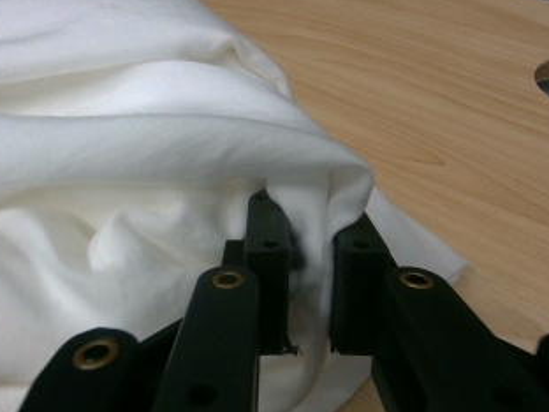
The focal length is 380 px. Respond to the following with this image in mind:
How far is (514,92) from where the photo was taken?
231 millimetres

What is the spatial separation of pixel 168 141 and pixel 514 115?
209 millimetres

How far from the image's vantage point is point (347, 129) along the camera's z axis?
22.3 cm

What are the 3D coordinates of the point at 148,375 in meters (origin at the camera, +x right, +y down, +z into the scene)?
(-0.020, 0.027, 0.060)

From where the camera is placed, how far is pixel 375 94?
23.9 centimetres

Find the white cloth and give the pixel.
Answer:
[64,169]

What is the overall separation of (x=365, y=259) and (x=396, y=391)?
2.4 centimetres

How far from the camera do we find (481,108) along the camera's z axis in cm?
22.5

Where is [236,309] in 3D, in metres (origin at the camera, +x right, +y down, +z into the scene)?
(-0.006, 0.017, 0.063)

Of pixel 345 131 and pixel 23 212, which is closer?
pixel 23 212

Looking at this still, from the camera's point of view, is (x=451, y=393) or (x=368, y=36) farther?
(x=368, y=36)

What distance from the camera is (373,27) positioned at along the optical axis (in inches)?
11.11

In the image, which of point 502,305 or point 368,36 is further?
point 368,36

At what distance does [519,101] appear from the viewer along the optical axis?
0.227 meters

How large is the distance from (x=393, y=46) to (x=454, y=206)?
0.136m

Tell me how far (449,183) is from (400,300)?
0.148 metres

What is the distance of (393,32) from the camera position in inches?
10.88

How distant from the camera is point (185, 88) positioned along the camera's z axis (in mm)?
137
